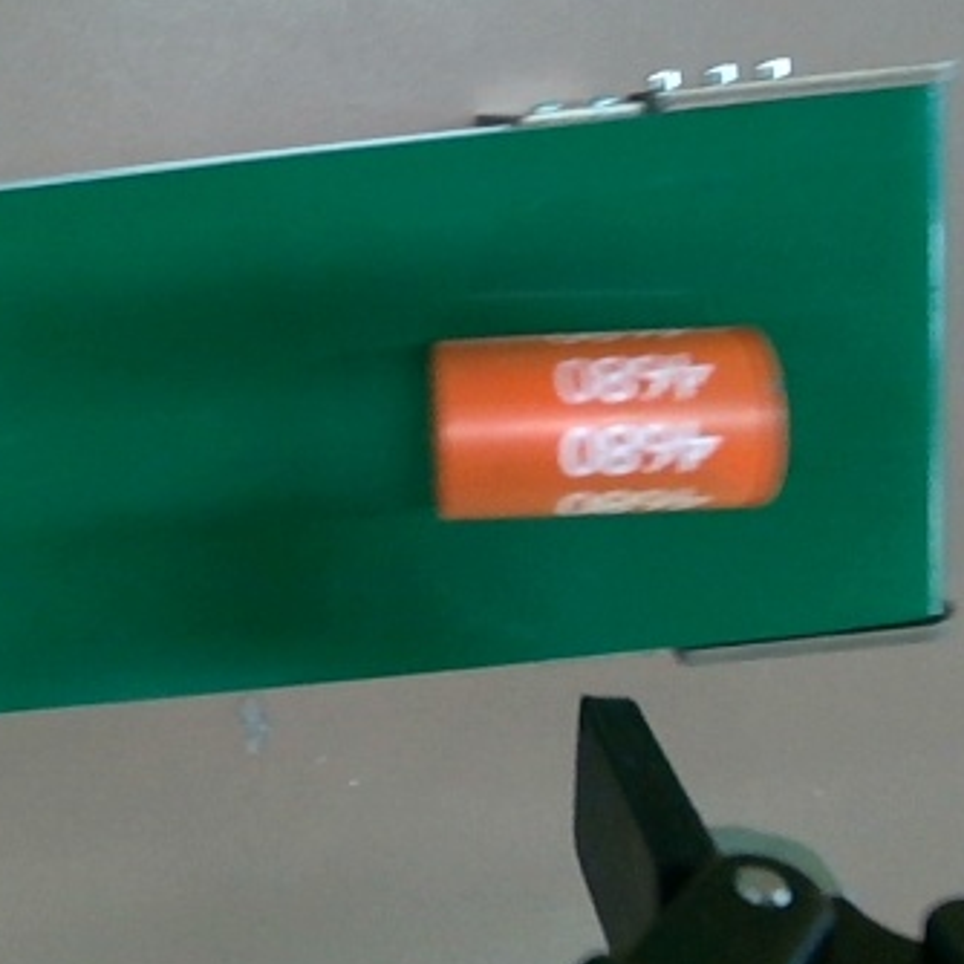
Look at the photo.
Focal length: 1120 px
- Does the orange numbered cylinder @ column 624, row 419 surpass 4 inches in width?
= Nope
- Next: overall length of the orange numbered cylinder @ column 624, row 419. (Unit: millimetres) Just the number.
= 85
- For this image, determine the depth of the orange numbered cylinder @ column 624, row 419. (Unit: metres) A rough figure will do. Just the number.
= 0.27
